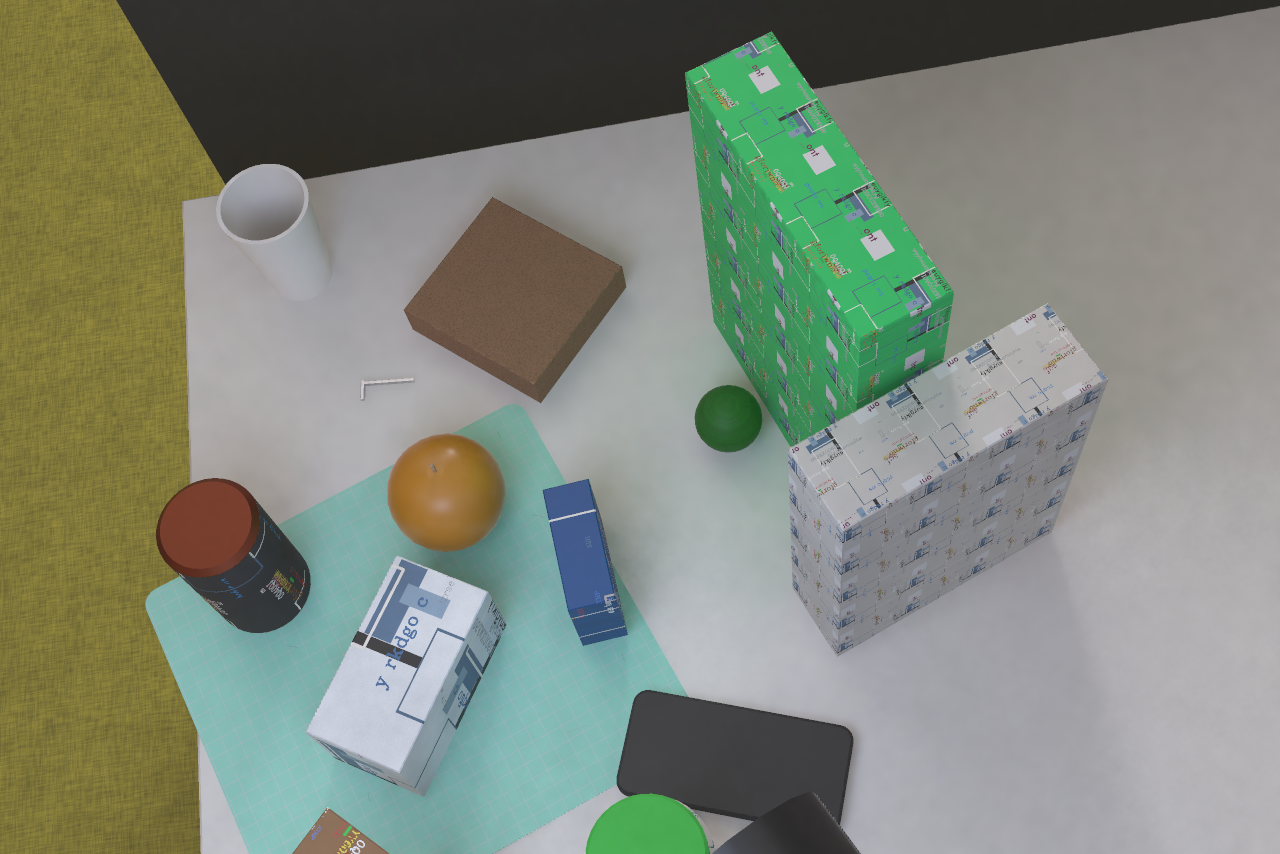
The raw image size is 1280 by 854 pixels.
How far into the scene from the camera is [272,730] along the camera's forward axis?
1.079 m

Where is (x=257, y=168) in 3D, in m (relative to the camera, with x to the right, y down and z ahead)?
(-0.269, -0.182, 1.149)

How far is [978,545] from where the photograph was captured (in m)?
1.017

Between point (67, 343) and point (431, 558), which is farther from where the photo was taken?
point (67, 343)

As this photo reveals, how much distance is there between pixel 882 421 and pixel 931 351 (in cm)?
4.8

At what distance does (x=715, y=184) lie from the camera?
3.173 ft

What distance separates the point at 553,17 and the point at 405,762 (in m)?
0.624

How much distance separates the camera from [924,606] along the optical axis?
107.2 cm

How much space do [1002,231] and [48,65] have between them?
1.458 m

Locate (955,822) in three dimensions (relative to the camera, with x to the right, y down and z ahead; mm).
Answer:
(196, 245, 1013)

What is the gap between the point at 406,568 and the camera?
104.1 cm

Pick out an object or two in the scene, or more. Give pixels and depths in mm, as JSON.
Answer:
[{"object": "hex key", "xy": [381, 383], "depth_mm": 1177}, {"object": "box", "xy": [516, 299], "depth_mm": 1162}]

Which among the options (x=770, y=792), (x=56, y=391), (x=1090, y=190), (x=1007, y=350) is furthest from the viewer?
(x=56, y=391)

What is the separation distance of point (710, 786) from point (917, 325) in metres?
0.346

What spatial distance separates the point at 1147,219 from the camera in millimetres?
1176

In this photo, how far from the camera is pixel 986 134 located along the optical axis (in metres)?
1.219

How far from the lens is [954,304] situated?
45.76 inches
